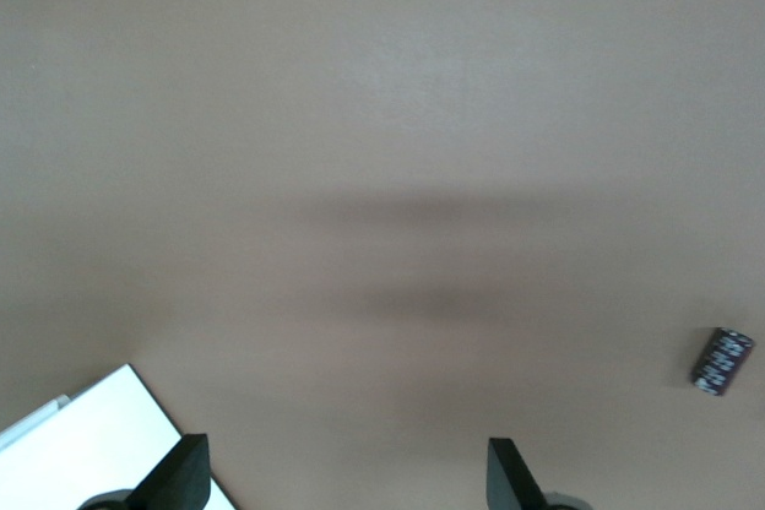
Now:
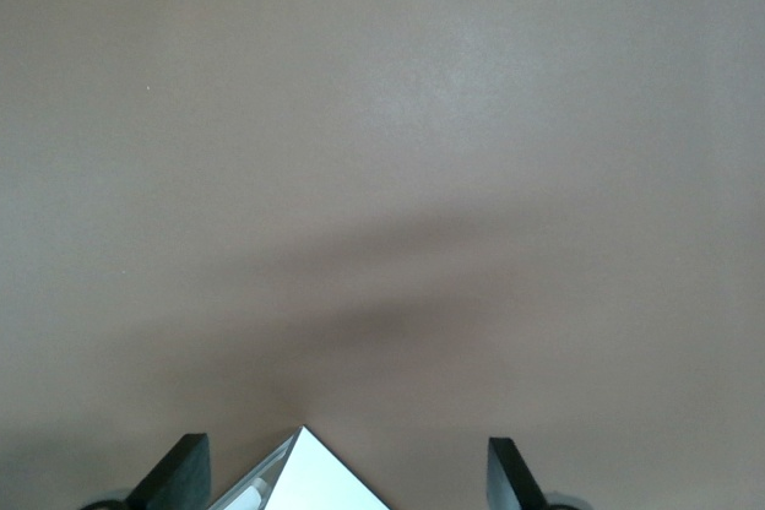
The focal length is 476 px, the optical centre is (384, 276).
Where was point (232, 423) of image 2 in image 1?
[73, 349]
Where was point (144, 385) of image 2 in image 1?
[6, 303]
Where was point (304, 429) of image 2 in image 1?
[127, 368]
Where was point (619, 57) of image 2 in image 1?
[400, 132]
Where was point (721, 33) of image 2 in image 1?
[477, 133]
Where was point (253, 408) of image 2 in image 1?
[91, 341]
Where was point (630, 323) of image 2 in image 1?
[385, 341]
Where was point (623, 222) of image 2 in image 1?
[388, 261]
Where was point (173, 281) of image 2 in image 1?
[39, 226]
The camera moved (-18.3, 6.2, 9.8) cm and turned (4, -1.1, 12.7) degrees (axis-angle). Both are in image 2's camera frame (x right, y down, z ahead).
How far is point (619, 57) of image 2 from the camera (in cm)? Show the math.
Same point in image 1: (400, 132)
Lens distortion: small
Corrected for the turn = (400, 132) rotated by (-4, 1.1, -12.7) degrees = (381, 166)
Shift in x = 381 - 619 = -238 px
Pixels from centre = 381 - 384 = -3 px
Depth = (focal length × move right - pixels from centre × move ahead) / shift = (476 × (-18.3) - (-3) × 9.8) / (-238) = (-8710.8 - (-29.4)) / (-238) = -8681.4 / (-238) = 36.5 cm
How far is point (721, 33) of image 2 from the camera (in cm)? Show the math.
Same point in image 1: (477, 133)
Lens distortion: small
Corrected for the turn = (477, 133) rotated by (-4, 1.1, -12.7) degrees = (455, 150)
Shift in x = 455 - 721 = -266 px
Pixels from centre = 455 - 384 = 71 px
Depth = (focal length × move right - pixels from centre × move ahead) / shift = (476 × (-18.3) - 71 × 9.8) / (-266) = (-8710.8 - 695.8) / (-266) = -9406.6 / (-266) = 35.4 cm
